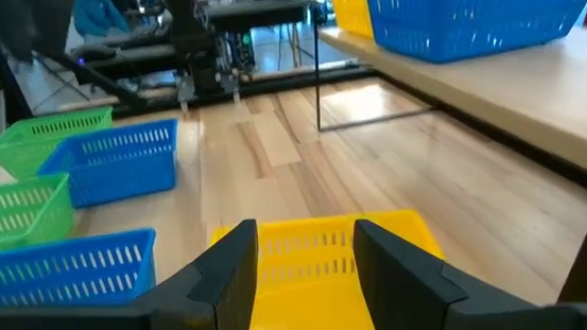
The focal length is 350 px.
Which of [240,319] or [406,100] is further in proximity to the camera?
[406,100]

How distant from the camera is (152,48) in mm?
1021

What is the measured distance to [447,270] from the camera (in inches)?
2.86

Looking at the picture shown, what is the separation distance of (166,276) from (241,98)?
48.9 centimetres

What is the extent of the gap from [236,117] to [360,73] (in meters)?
0.308

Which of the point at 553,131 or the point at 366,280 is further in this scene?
the point at 553,131

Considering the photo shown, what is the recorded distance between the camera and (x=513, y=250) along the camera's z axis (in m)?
0.292

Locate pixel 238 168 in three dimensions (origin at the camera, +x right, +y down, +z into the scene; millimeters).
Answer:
(-74, 4, 458)

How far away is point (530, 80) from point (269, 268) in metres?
0.218

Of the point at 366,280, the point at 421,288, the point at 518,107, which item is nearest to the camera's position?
the point at 421,288

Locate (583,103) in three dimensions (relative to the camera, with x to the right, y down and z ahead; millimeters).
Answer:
(146, -31, 180)

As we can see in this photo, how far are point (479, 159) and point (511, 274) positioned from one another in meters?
0.191

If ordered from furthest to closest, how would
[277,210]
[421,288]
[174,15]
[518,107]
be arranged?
1. [174,15]
2. [277,210]
3. [518,107]
4. [421,288]

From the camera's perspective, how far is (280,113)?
623 mm

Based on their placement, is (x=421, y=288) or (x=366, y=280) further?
(x=366, y=280)

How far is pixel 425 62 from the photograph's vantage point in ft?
0.899

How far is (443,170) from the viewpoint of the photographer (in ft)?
1.352

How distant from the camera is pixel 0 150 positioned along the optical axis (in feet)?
1.473

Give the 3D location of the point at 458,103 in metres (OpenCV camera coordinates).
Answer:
(0.101, -0.038, 0.216)

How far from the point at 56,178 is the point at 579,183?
1.810 feet

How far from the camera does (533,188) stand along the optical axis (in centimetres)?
36.8

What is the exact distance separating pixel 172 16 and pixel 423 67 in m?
0.492

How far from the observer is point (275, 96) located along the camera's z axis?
714mm
